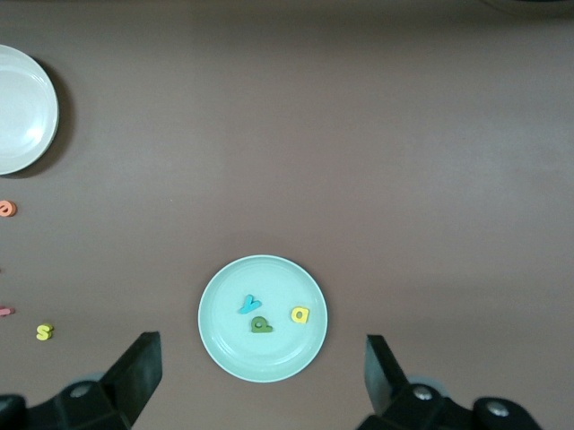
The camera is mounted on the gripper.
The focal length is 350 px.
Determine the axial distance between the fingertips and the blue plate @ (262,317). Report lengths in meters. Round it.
0.37 meters.

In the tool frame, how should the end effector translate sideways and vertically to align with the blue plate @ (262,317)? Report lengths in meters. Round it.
It's 0.03 meters left and 0.14 meters down in the gripper's frame.

